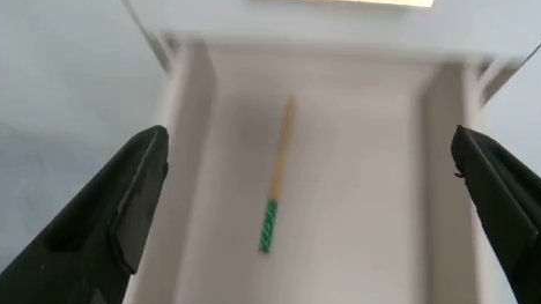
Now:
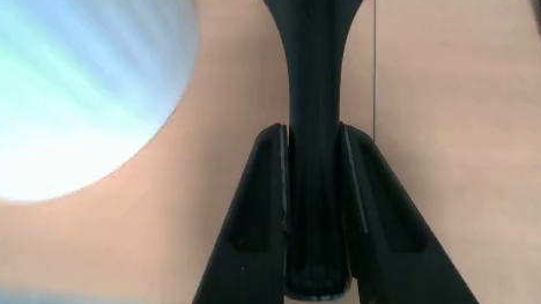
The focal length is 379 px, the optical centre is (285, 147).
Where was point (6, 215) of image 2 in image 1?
out of view
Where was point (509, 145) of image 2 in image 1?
out of view
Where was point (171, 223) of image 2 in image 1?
out of view
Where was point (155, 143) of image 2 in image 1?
out of view
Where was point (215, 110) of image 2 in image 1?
out of view
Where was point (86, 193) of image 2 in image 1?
out of view
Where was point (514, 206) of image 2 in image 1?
out of view
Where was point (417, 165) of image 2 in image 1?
out of view
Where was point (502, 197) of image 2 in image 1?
out of view
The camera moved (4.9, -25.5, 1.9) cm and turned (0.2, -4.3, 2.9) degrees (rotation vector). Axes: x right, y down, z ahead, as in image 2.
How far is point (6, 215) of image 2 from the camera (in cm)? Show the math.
Match in image 1: out of view, so can't triangulate
Depth by eye ≈ 19.5 cm
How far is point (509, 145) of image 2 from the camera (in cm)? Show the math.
Match in image 1: out of view, so can't triangulate
Depth by eye ≈ 17.5 cm
